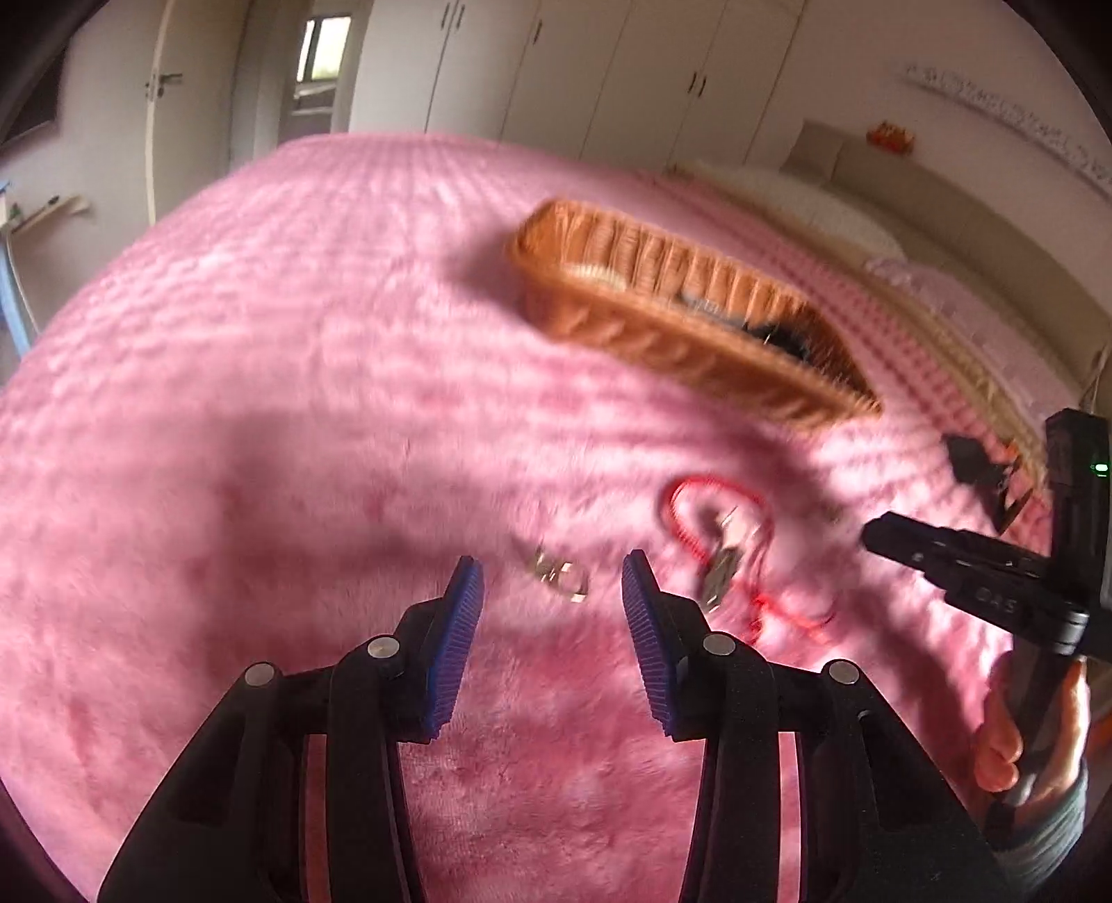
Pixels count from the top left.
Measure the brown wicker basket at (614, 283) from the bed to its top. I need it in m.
0.056 metres.
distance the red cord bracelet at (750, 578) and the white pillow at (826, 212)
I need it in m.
1.216 metres.
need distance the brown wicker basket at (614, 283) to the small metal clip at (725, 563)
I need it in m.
0.239 metres.
